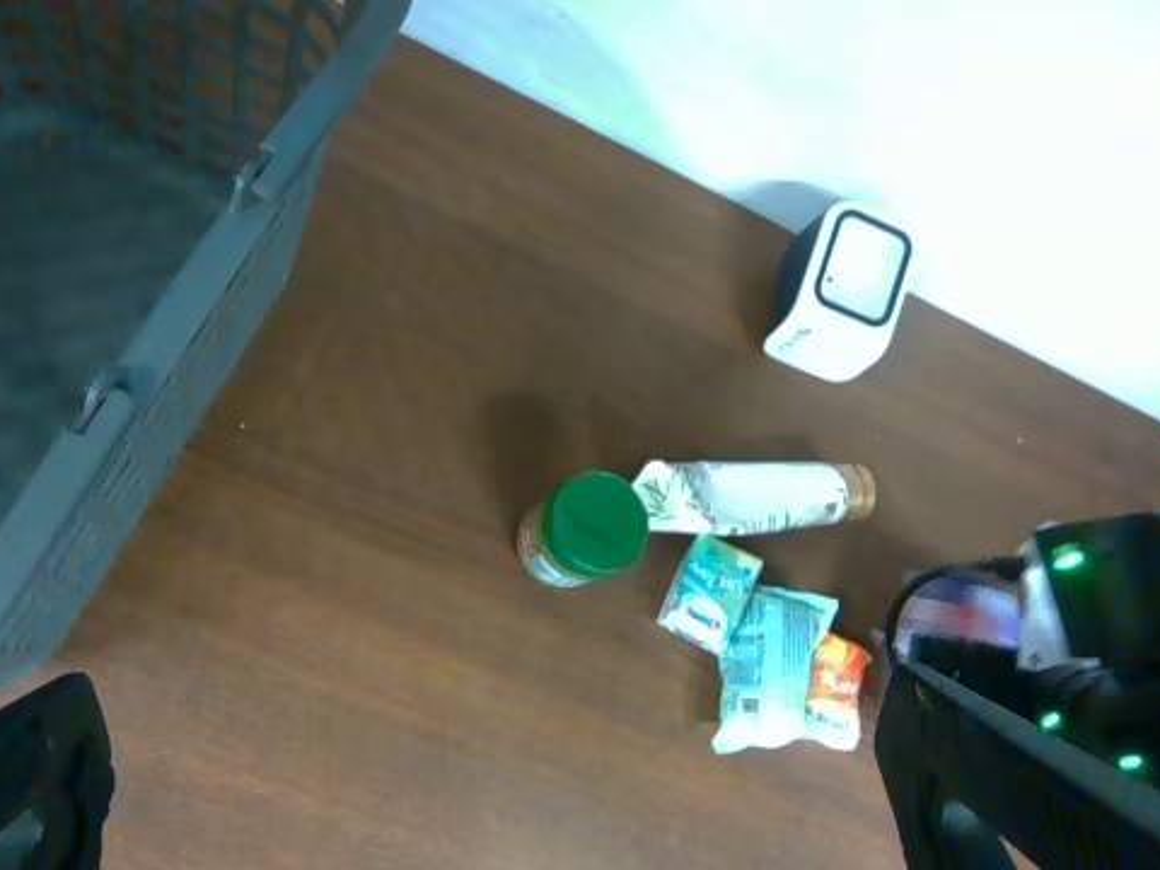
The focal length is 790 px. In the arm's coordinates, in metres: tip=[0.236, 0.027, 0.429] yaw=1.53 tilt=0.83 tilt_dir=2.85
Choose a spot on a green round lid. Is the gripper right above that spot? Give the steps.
Green round lid: at (595, 511)
Going straight down, the gripper lands at: (308, 713)
Gap right in the image ≈ 0.165 m
Gap up in the image ≈ 0.126 m
Image right, in the arm's axes = (cos(yaw), sin(yaw)) = (cos(1.53), sin(1.53)) = (0.041, 0.999)
Image up, in the arm's axes = (-sin(yaw), cos(yaw)) = (-0.999, 0.041)
Move = gap right × image right + gap up × image up = 0.165 × (0.041, 0.999) + 0.126 × (-0.999, 0.041) = (-0.119, 0.170) m
Goal = tip + move = (0.236, 0.027) + (-0.119, 0.170) = (0.117, 0.197) m
Length of the move = √((-0.119)² + 0.170²) = 0.208 m
Lined up (within 0.02 m)? 0.208 ≥ 0.02, so no
